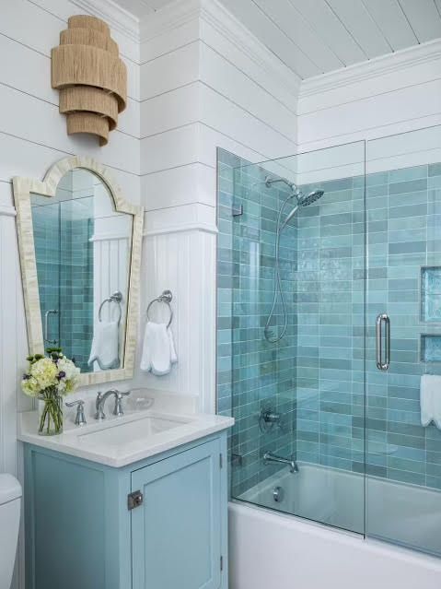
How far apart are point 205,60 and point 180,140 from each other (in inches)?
15.7

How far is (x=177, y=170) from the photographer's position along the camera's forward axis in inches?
92.2

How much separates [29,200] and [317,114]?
194 centimetres

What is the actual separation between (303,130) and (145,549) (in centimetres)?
255

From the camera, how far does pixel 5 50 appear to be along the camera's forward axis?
6.22 feet

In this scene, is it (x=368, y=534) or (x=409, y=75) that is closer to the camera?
(x=368, y=534)

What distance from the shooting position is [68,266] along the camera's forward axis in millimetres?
2088

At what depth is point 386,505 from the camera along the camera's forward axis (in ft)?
6.63

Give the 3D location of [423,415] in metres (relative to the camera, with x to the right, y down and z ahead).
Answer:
(0.86, 0.51, 2.03)

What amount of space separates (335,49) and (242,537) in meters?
2.59

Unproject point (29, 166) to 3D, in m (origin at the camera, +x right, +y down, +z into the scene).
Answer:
(-0.78, -0.52, 1.97)

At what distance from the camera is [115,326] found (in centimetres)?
230

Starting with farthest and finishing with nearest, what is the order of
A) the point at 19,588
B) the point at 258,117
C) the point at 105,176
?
the point at 258,117 > the point at 105,176 > the point at 19,588

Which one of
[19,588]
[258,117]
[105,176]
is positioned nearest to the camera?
[19,588]

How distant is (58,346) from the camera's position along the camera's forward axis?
80.2 inches

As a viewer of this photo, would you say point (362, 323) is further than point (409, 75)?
No

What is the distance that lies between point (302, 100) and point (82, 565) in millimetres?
2805

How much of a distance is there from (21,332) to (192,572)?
1171 mm

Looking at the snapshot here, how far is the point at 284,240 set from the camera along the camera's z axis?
2.37 meters

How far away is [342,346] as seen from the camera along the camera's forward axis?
2209 millimetres

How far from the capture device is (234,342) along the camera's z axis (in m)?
2.44

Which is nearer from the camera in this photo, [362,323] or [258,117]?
[362,323]

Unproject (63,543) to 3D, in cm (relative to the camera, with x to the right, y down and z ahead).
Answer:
(-58, 92, 177)
